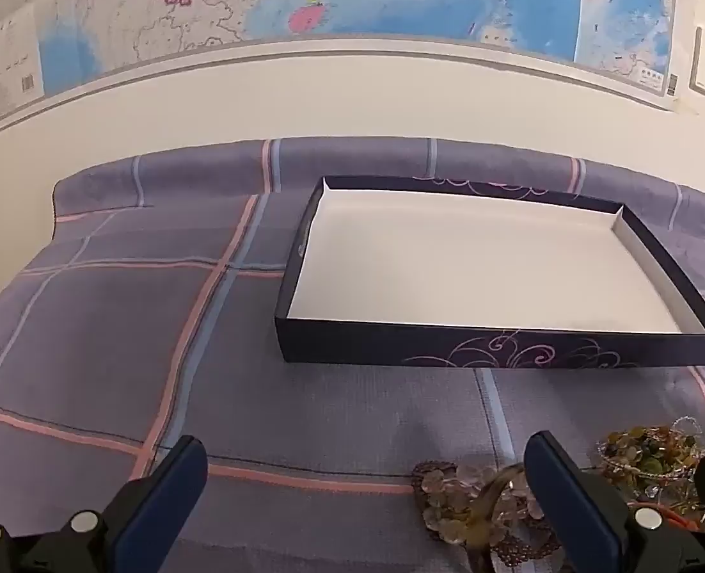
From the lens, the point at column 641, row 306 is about 244mm away.
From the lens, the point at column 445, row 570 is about 120mm away.
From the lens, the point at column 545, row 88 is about 348mm away.
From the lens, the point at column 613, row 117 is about 351mm away.
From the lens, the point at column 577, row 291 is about 257mm away.
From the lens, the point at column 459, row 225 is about 324mm away.
